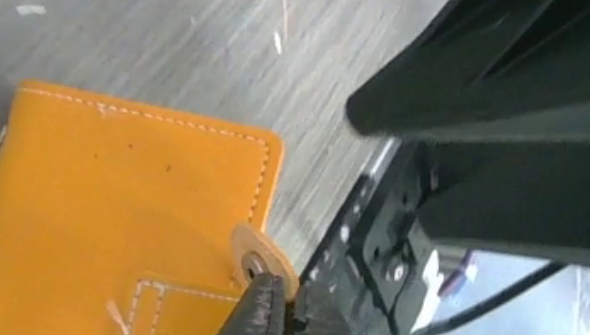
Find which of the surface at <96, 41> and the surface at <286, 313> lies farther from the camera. surface at <96, 41>
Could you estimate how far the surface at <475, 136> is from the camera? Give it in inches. 6.7
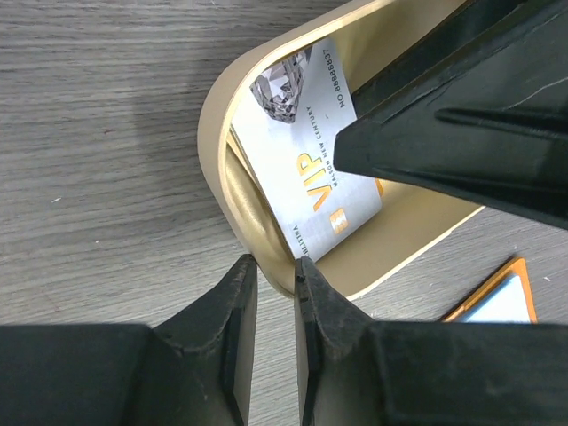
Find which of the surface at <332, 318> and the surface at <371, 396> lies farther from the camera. surface at <332, 318>
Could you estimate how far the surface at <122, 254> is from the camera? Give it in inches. 6.2
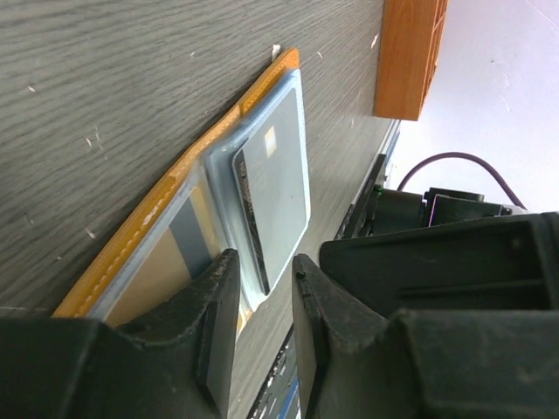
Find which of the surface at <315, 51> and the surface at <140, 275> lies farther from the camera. surface at <315, 51>
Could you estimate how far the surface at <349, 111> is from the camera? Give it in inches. 12.7
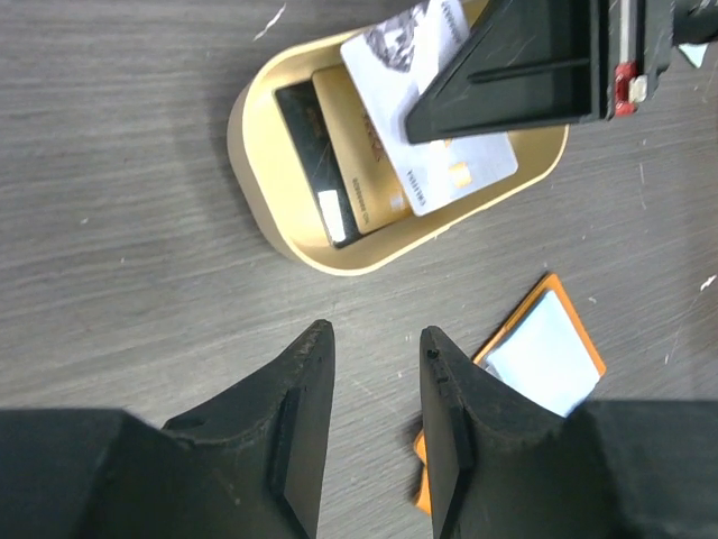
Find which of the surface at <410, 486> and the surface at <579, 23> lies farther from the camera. surface at <410, 486>
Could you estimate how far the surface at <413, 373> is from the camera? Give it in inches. 11.6
